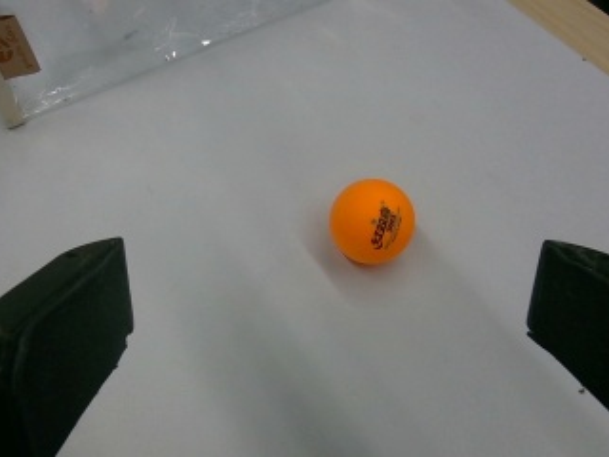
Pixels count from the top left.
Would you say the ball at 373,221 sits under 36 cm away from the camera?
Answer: yes
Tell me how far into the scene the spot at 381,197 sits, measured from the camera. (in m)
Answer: about 0.182 m
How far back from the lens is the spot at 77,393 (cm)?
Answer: about 6.5 cm
